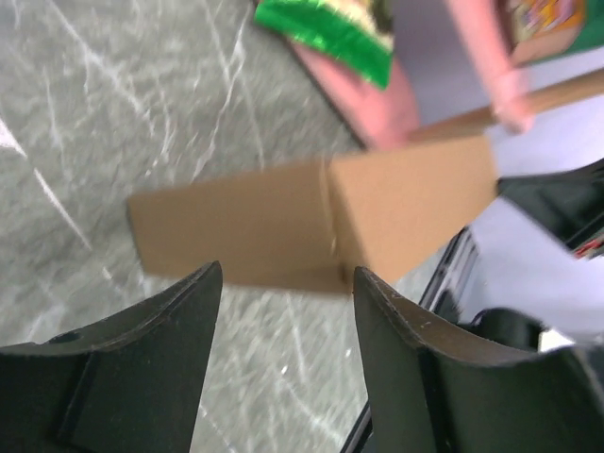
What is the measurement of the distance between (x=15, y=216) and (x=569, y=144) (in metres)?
0.754

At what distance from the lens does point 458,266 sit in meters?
0.734

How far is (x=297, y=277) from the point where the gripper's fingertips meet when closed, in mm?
34

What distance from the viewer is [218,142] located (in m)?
0.347

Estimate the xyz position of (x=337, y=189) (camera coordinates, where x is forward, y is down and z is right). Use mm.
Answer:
(155, -17, 15)

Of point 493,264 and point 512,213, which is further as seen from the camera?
point 493,264

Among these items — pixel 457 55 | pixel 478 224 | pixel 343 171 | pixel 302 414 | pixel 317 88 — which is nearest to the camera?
pixel 343 171

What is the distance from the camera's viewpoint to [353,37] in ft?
1.306

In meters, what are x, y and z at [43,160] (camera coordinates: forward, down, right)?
(0.242, -0.045, -0.170)

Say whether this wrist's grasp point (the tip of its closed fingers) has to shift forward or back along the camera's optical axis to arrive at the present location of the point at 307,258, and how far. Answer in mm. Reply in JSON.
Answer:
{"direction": "forward", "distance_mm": 25}

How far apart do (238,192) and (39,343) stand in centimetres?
16.3

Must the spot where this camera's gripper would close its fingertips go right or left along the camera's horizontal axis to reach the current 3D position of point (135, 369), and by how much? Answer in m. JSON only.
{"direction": "left", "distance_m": 0.027}

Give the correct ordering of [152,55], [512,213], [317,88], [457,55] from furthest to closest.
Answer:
1. [512,213]
2. [457,55]
3. [317,88]
4. [152,55]

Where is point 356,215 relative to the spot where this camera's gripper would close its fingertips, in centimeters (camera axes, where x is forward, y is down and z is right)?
(0.9, -2.3, 3.0)

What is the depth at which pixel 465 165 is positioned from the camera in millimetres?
284

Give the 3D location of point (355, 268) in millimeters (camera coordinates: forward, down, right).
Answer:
(146, 16, 22)

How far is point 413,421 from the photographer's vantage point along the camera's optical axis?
0.070 metres

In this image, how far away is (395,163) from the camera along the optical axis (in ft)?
0.634

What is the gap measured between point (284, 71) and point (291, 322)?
0.285 metres

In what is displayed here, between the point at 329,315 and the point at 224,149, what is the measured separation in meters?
0.221

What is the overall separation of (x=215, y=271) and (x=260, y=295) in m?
0.226

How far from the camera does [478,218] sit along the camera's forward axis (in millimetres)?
773

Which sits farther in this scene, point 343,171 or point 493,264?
point 493,264

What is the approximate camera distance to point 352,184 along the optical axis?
0.526 feet

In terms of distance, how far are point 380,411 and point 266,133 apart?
0.339m

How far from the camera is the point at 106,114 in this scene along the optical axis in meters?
0.275

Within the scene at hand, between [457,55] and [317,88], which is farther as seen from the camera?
[457,55]
